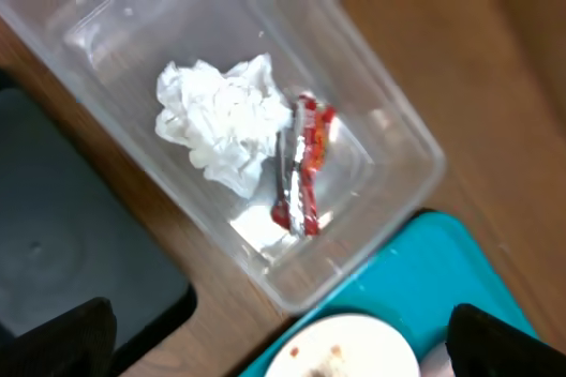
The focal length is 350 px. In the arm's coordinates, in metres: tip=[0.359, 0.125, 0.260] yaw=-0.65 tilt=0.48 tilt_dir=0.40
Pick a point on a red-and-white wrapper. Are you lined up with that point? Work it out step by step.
Red-and-white wrapper: pixel (303, 164)
Spot straight below the gripper: (217, 214)
Offset right in the picture ≈ 0.080 m
Offset up in the picture ≈ 0.051 m
Picture right, in the arm's axes = (cos(yaw), sin(yaw)) = (cos(-0.65), sin(-0.65)) = (0.796, -0.605)
Picture up, in the arm's axes = (-sin(yaw), cos(yaw)) = (0.605, 0.796)
Move = offset right × picture right + offset up × picture up = 0.080 × (0.796, -0.605) + 0.051 × (0.605, 0.796) = (0.095, -0.008) m
New position = tip + move = (0.359, 0.125) + (0.095, -0.008) = (0.454, 0.117) m
Distance to move = √(0.095² + (-0.008)²) = 0.095 m
Lined up (within 0.02 m)? 0.095 ≥ 0.02, so no
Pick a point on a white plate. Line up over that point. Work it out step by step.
White plate: pixel (341, 353)
Spot straight below the gripper: (217, 214)
Offset right in the picture ≈ 0.134 m
Offset up in the picture ≈ -0.156 m
Picture right, in the arm's axes = (cos(yaw), sin(yaw)) = (cos(-0.65), sin(-0.65)) = (0.796, -0.605)
Picture up, in the arm's axes = (-sin(yaw), cos(yaw)) = (0.605, 0.796)
Move = offset right × picture right + offset up × picture up = 0.134 × (0.796, -0.605) + (-0.156) × (0.605, 0.796) = (0.012, -0.205) m
New position = tip + move = (0.359, 0.125) + (0.012, -0.205) = (0.371, -0.080) m
Distance to move = √(0.012² + (-0.205)²) = 0.205 m
Lined up already (within 0.02 m)? 0.205 ≥ 0.02, so no
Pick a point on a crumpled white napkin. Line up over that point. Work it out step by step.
Crumpled white napkin: pixel (216, 120)
Spot straight below the gripper: (217, 214)
Offset right in the picture ≈ -0.004 m
Offset up in the picture ≈ 0.088 m
Picture right, in the arm's axes = (cos(yaw), sin(yaw)) = (cos(-0.65), sin(-0.65)) = (0.796, -0.605)
Picture up, in the arm's axes = (-sin(yaw), cos(yaw)) = (0.605, 0.796)
Move = offset right × picture right + offset up × picture up = -0.004 × (0.796, -0.605) + 0.088 × (0.605, 0.796) = (0.050, 0.072) m
New position = tip + move = (0.359, 0.125) + (0.050, 0.072) = (0.409, 0.197) m
Distance to move = √(0.050² + 0.072²) = 0.088 m
Lined up already (within 0.02 m)? 0.088 ≥ 0.02, so no
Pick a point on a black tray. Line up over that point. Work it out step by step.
Black tray: pixel (36, 241)
Spot straight below the gripper: (217, 214)
Offset right in the picture ≈ -0.164 m
Offset up in the picture ≈ -0.022 m
Picture right, in the arm's axes = (cos(yaw), sin(yaw)) = (cos(-0.65), sin(-0.65)) = (0.796, -0.605)
Picture up, in the arm's axes = (-sin(yaw), cos(yaw)) = (0.605, 0.796)
Move = offset right × picture right + offset up × picture up = -0.164 × (0.796, -0.605) + (-0.022) × (0.605, 0.796) = (-0.144, 0.082) m
New position = tip + move = (0.359, 0.125) + (-0.144, 0.082) = (0.215, 0.207) m
Distance to move = √((-0.144)² + 0.082²) = 0.166 m
Lined up already (within 0.02 m)? 0.166 ≥ 0.02, so no
